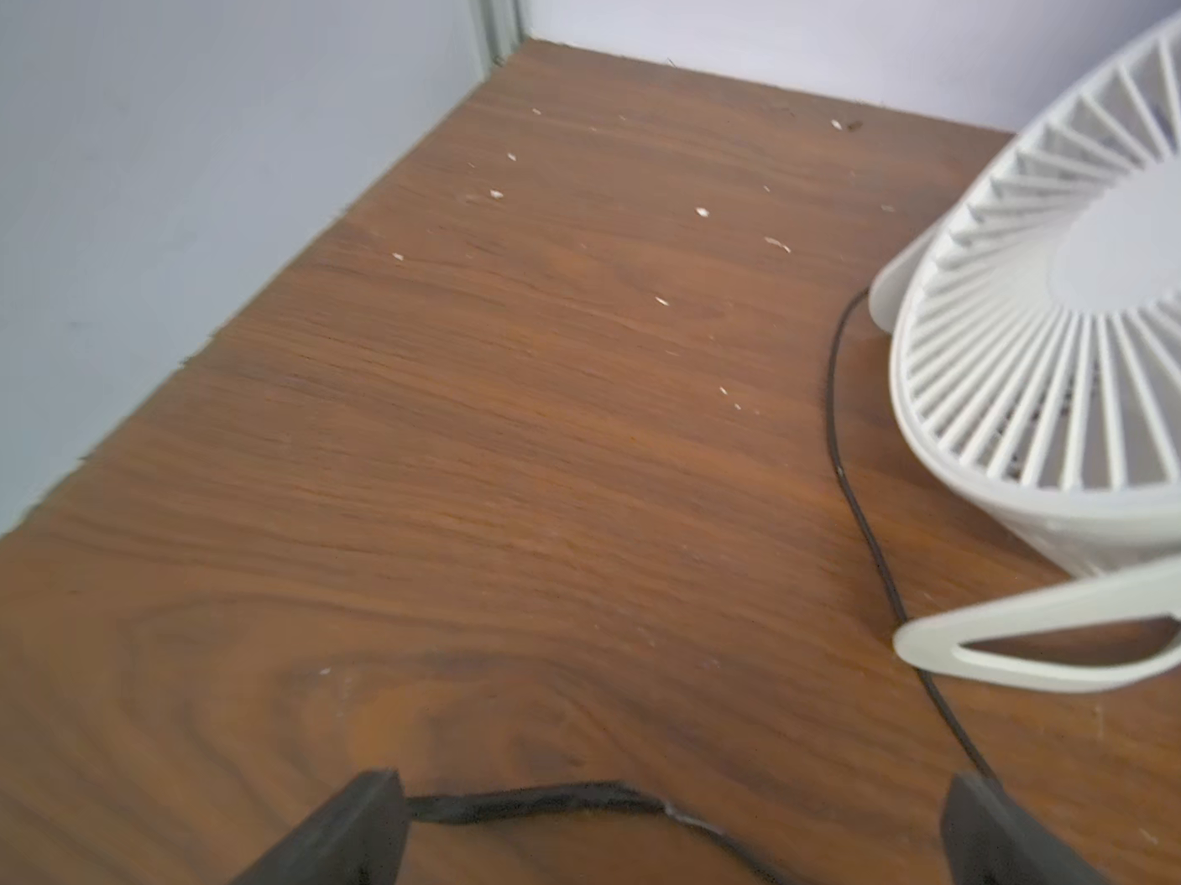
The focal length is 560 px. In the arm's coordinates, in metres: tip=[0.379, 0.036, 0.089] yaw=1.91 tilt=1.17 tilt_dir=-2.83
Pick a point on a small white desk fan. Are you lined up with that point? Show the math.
Small white desk fan: pixel (1179, 312)
Where the gripper would land, going straight down: (650, 842)
Gap right in the image ≈ 0.123 m
Gap up in the image ≈ 0.090 m
Image right, in the arm's axes = (cos(yaw), sin(yaw)) = (cos(1.91), sin(1.91)) = (-0.333, 0.943)
Image up, in the arm's axes = (-sin(yaw), cos(yaw)) = (-0.943, -0.333)
Move = gap right × image right + gap up × image up = 0.123 × (-0.333, 0.943) + 0.090 × (-0.943, -0.333) = (-0.126, 0.086) m
New position = tip + move = (0.379, 0.036) + (-0.126, 0.086) = (0.253, 0.122) m
Distance to move = √((-0.126)² + 0.086²) = 0.153 m
Lined up (within 0.02 m)? 0.153 ≥ 0.02, so no
